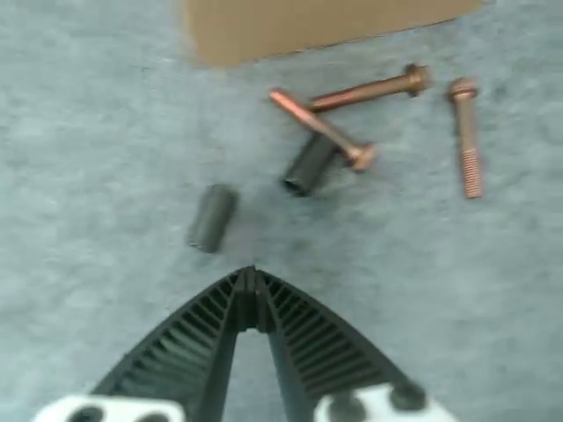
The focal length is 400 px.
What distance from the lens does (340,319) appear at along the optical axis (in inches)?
3.82

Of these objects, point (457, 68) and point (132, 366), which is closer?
point (132, 366)

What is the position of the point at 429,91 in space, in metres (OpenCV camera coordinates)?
(0.097, -0.078, 0.259)

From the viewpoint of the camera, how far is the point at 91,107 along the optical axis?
23.0 cm

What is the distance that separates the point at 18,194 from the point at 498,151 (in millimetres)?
285

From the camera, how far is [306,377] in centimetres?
8.1

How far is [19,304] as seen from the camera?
20.3 cm

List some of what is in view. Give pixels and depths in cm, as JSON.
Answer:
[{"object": "lone sleeve", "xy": [213, 218], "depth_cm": 20.9}]

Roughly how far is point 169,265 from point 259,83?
122 millimetres

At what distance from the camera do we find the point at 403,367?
223mm

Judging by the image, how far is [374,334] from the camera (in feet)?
0.734

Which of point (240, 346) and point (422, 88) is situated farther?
point (422, 88)

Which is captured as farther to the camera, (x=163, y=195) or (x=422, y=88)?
(x=422, y=88)

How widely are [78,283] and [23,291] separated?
0.089ft

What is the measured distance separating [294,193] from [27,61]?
0.174 meters

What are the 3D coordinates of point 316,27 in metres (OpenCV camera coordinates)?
(0.021, -0.108, 0.235)

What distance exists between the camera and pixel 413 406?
0.232 ft

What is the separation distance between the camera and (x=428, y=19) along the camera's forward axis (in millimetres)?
263
